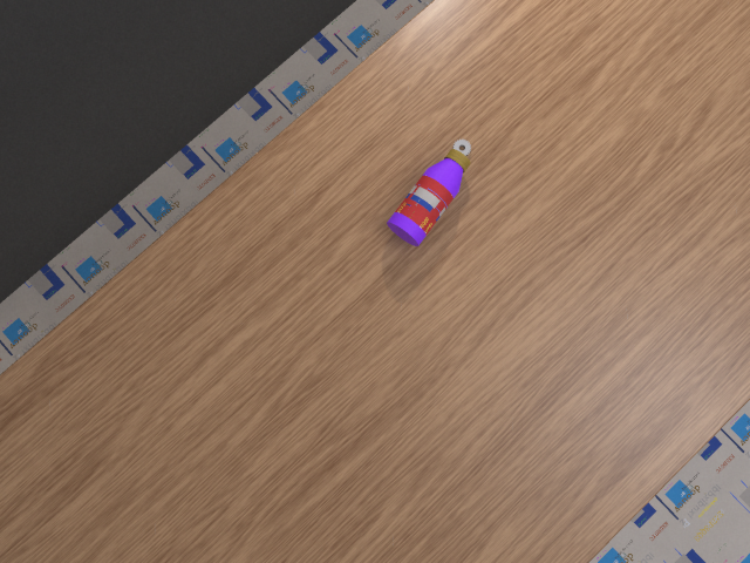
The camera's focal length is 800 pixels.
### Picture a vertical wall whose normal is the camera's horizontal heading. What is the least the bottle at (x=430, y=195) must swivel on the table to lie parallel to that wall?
About 54°.

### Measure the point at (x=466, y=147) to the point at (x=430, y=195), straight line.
About 9.6 centimetres.

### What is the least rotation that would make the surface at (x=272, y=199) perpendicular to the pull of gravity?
About 0°.

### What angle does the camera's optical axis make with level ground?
About 80°.

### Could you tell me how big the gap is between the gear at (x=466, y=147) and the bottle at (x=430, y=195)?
About 0.6 centimetres.

